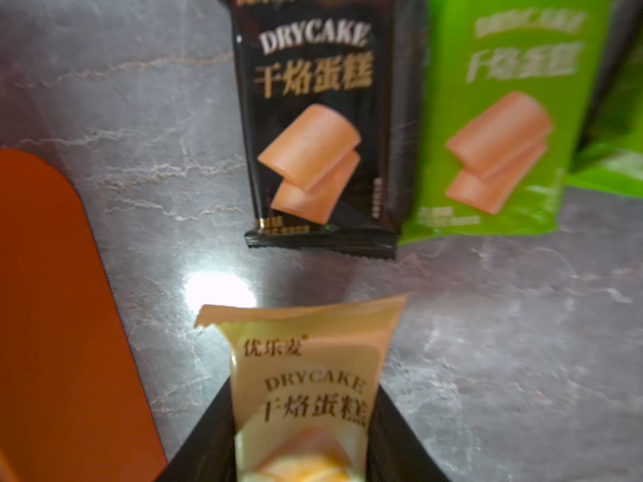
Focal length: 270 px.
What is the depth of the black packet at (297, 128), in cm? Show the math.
Physical size ~ 4.2 cm
Opposite edges: (243, 130), (389, 127)
Apparent size = sqrt((389 - 243)**2 + (130 - 127)**2) = 146 px
Depth = focal length * physical size / apparent size = 270 * 4.2 / 146 = 7.8 cm
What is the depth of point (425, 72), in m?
0.079
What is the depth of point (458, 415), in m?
0.134
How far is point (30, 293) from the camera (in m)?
0.081
